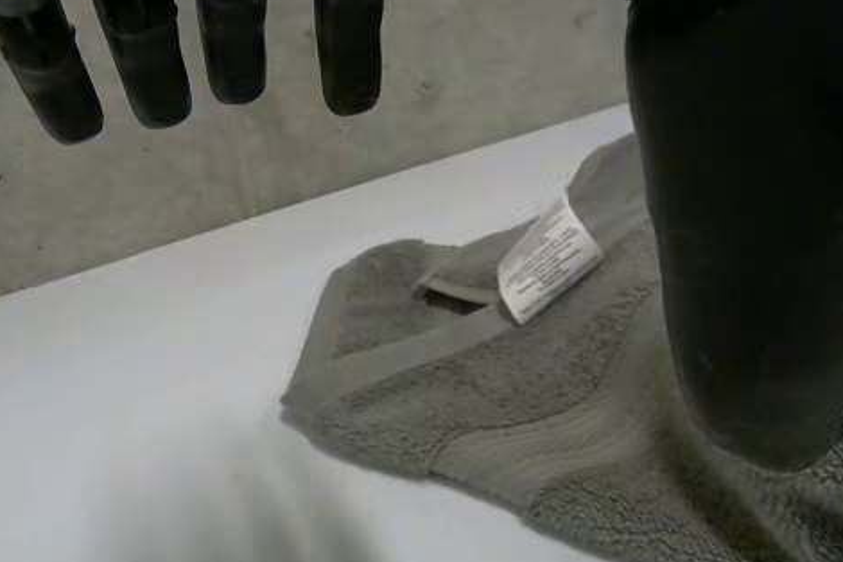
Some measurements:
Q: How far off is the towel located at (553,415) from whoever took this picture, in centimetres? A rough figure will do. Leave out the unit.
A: 27
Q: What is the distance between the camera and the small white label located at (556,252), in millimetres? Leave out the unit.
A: 300
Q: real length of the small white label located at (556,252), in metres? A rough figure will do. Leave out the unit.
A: 0.04
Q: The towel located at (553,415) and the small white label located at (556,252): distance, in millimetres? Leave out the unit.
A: 73
